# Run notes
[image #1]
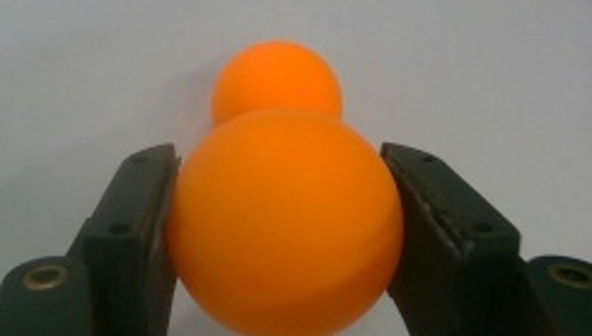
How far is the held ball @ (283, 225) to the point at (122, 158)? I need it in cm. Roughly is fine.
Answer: 10 cm
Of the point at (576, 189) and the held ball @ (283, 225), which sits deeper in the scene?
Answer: the point at (576, 189)
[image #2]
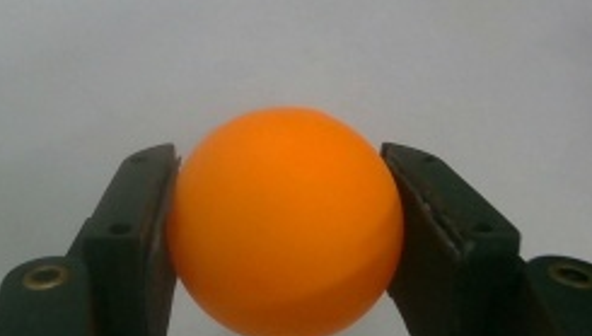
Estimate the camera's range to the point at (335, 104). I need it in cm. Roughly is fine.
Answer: 25 cm
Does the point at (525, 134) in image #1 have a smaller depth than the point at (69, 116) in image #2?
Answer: no
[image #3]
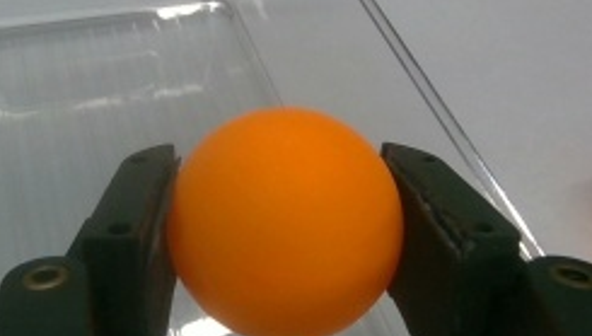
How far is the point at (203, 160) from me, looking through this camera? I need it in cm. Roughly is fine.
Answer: 8 cm
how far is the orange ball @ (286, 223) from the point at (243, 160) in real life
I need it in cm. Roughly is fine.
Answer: 1 cm
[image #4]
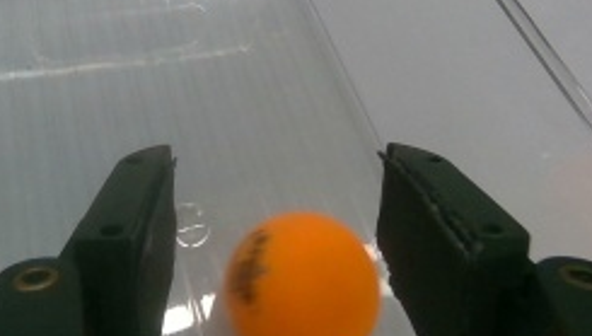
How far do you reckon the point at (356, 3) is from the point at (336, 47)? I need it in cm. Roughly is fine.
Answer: 3 cm
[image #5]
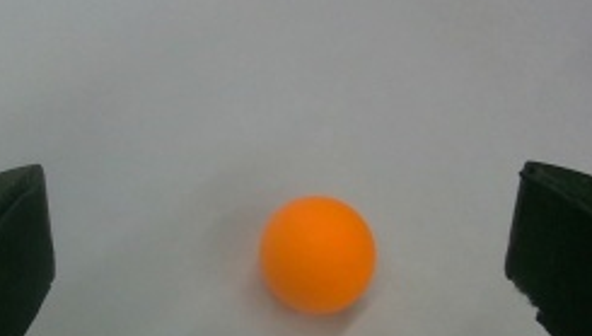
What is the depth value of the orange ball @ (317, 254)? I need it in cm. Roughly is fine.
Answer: 17 cm
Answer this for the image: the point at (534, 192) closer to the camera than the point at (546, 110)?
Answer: yes
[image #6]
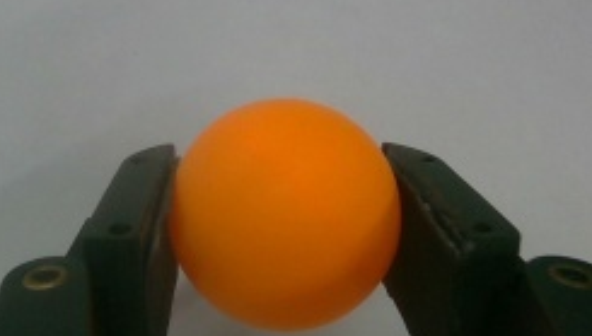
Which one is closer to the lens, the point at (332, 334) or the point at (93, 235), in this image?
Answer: the point at (93, 235)
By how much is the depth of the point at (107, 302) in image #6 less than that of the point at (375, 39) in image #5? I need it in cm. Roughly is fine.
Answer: 22 cm
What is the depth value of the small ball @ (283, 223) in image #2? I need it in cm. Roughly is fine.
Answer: 7 cm
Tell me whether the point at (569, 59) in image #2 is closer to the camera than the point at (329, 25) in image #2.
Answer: no
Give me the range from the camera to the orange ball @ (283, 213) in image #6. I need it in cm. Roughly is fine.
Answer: 7 cm
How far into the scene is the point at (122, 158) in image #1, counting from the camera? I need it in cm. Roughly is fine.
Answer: 16 cm
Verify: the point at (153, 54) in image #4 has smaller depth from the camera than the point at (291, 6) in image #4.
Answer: yes
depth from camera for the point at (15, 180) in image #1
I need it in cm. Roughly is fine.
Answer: 14 cm
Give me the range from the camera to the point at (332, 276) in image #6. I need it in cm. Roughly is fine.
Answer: 7 cm
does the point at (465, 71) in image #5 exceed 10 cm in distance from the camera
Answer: yes
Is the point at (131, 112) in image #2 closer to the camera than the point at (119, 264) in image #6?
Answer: no
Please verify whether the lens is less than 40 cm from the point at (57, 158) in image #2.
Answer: yes
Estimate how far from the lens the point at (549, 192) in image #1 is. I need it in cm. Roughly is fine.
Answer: 22 cm
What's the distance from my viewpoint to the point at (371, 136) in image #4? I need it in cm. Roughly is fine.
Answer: 20 cm
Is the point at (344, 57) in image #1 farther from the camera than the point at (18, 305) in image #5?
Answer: yes
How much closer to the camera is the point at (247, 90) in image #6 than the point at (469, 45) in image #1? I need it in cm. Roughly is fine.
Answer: 8 cm
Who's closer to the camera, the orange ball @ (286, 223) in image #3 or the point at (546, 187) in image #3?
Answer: the orange ball @ (286, 223) in image #3
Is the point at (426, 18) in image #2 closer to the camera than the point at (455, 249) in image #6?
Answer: no
